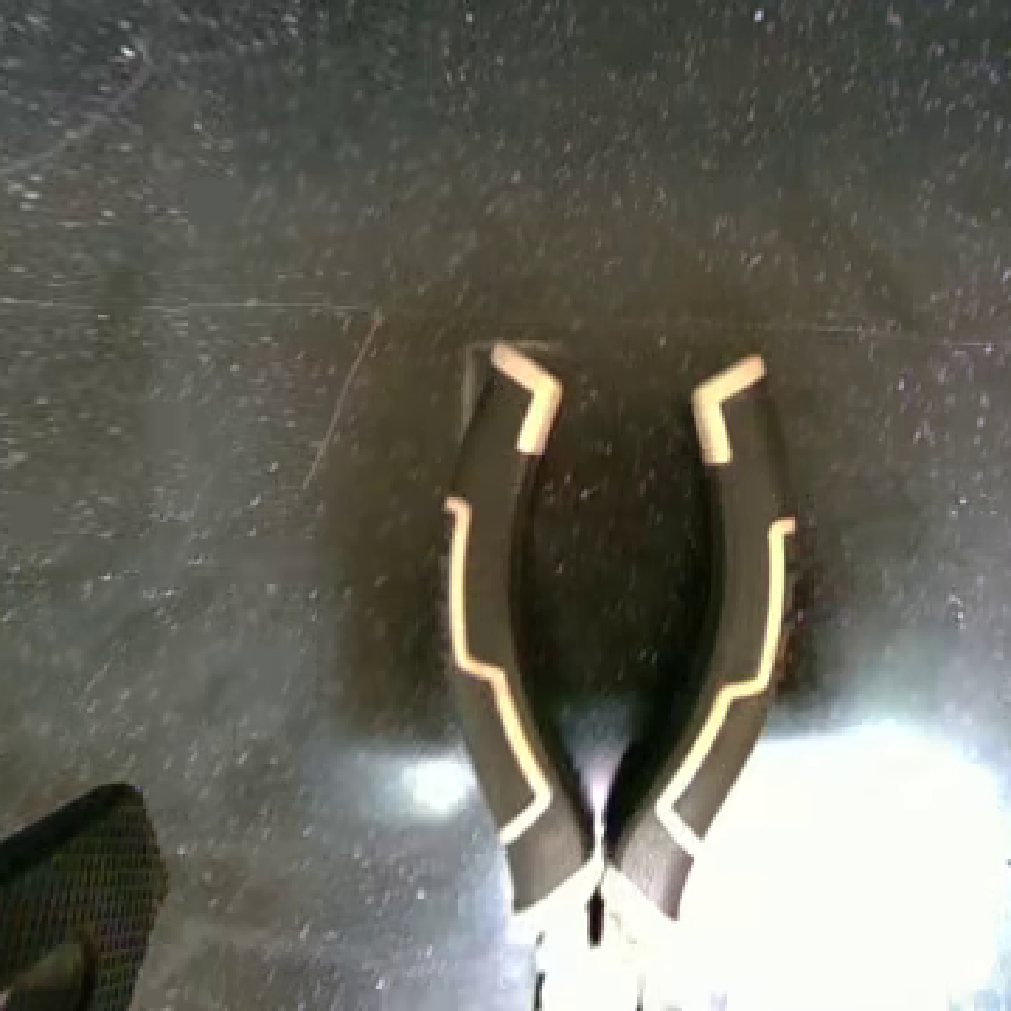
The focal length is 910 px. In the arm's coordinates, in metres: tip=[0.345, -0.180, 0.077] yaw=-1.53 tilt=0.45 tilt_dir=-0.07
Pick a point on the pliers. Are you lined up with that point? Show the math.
Pliers: pixel (490, 647)
Spot straight below the gripper: (580, 701)
Offset right in the picture ≈ -0.014 m
Offset up in the picture ≈ 0.013 m
Picture right, in the arm's axes = (cos(yaw), sin(yaw)) = (cos(-1.53), sin(-1.53)) = (0.041, -0.999)
Picture up, in the arm's axes = (-sin(yaw), cos(yaw)) = (0.999, 0.041)
Move = offset right × picture right + offset up × picture up = -0.014 × (0.041, -0.999) + 0.013 × (0.999, 0.041) = (0.012, 0.015) m
Target = tip + move = (0.345, -0.180) + (0.012, 0.015) = (0.357, -0.165) m
Length of the move = √(0.012² + 0.015²) = 0.019 m
Lined up (within 0.02 m)? 0.019 < 0.02, so yes
